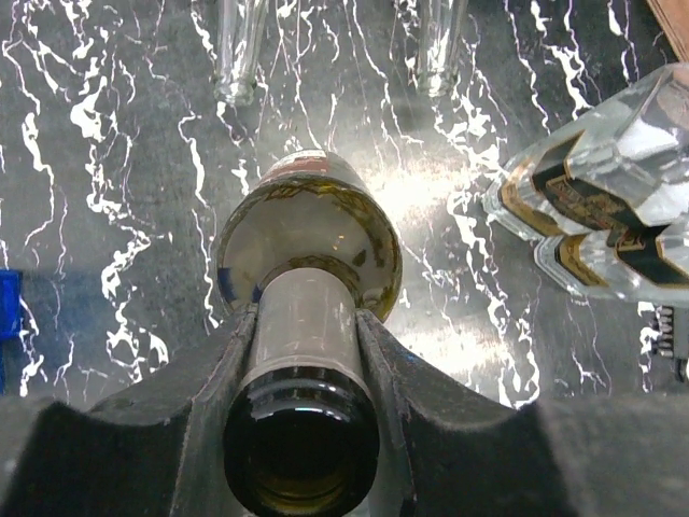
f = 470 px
The z-distance from the camera to the point at (81, 167) is 40 centimeters.
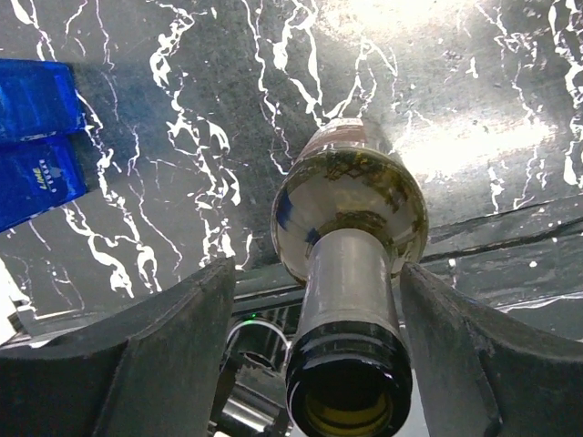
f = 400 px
The z-distance from the camera to the point at (2, 100) is 30 centimeters.
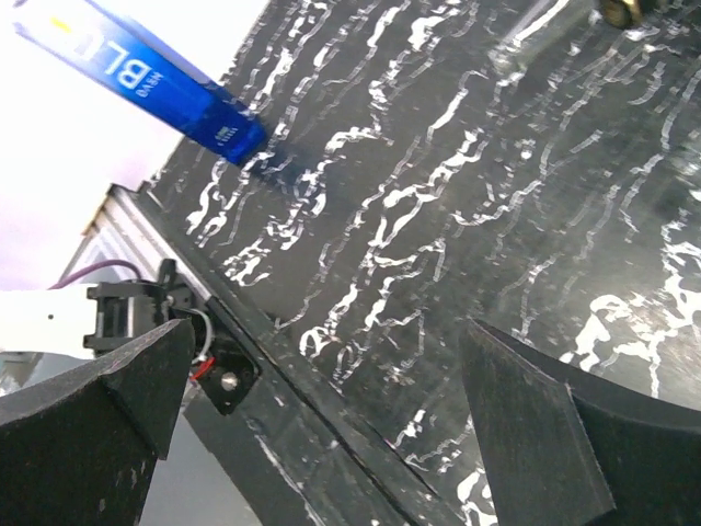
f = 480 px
The z-distance from the camera to the point at (387, 374) is 45 centimeters.
